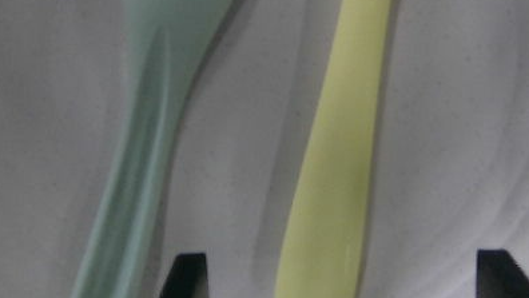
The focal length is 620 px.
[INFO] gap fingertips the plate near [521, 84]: 7.3 cm.
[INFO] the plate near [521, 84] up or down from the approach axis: Up.
